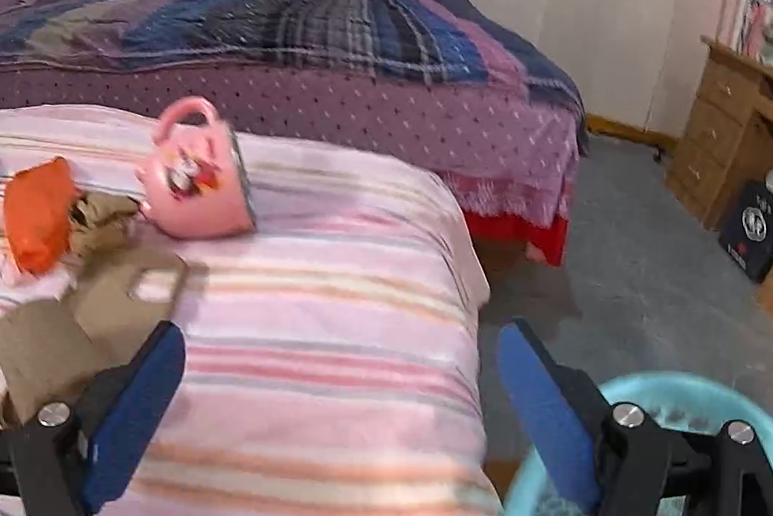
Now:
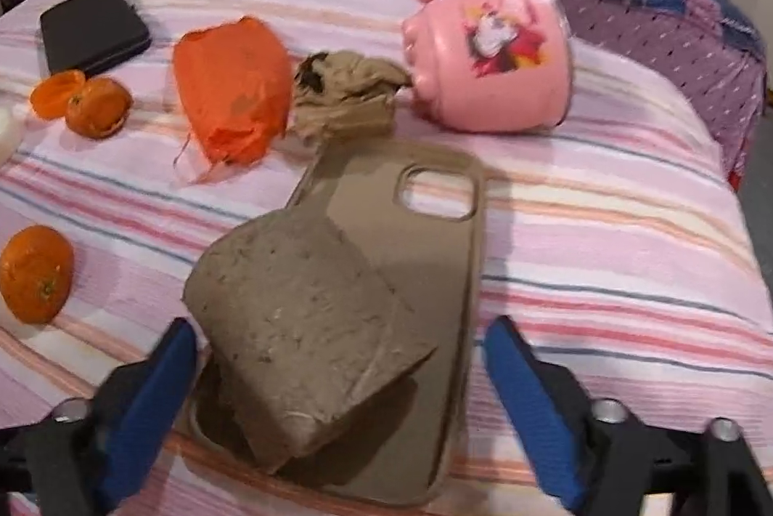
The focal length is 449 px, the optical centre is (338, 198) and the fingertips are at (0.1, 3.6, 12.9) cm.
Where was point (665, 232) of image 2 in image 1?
[327, 295]
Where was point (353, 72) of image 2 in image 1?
[96, 209]
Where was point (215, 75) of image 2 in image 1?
[26, 210]
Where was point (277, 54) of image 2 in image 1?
[67, 192]
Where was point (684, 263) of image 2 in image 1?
[333, 316]
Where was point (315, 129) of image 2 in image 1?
[80, 248]
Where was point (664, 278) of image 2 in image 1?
[308, 328]
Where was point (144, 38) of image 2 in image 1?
out of view
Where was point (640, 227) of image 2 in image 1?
[304, 294]
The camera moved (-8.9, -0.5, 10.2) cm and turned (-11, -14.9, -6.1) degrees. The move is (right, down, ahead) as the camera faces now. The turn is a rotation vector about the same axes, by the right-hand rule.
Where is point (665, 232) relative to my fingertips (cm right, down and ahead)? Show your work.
Match in image 1: (327, 295)
Lens distortion: too large to triangulate
Depth ≈ 16.2 cm
Right of the camera ≈ 14.7 cm
Down from the camera ≈ 1.5 cm
From the fingertips = (right, down, depth) − fingertips = (14.7, 1.5, 16.2) − (0.1, 3.6, 12.9) = (14.6, -2.1, 3.3) cm
Would closing now pinch that exact spot? no
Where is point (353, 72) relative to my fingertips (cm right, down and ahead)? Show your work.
Match in image 1: (96, 209)
Lens distortion: too large to triangulate
Depth ≈ 19.5 cm
Right of the camera = (x − centre x) × depth ÷ focal length = (353 − 338) × 19.5 ÷ 449 = 0.7 cm
Down from the camera = (y − centre y) × depth ÷ focal length = (72 − 198) × 19.5 ÷ 449 = -5.5 cm
From the fingertips = (right, down, depth) − fingertips = (0.7, -5.5, 19.5) − (0.1, 3.6, 12.9) = (0.6, -9.1, 6.6) cm
Would closing now pinch that exact spot? no
